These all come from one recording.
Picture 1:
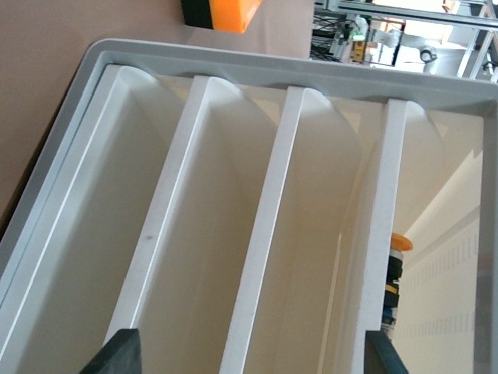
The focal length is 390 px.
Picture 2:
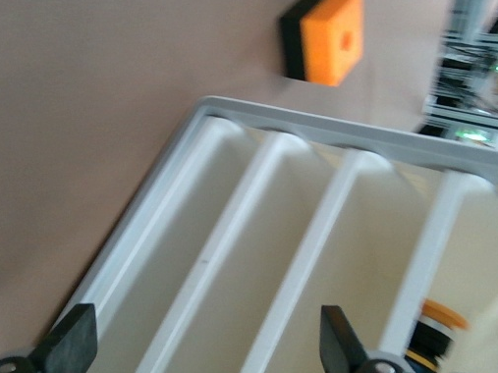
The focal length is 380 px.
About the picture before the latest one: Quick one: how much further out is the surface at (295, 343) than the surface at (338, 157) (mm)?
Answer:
192
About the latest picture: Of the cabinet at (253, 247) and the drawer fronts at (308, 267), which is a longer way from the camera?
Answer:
cabinet
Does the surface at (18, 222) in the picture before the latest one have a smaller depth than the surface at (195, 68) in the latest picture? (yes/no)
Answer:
yes
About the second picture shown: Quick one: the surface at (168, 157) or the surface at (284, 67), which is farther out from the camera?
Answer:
surface at (284, 67)
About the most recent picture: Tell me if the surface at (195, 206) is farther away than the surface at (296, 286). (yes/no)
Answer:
yes
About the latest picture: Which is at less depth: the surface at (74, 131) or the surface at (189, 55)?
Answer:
surface at (74, 131)
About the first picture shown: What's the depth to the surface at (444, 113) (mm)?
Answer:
256
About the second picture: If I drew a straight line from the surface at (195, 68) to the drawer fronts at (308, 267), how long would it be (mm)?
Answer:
197
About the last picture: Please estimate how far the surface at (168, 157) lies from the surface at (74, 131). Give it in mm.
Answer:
88
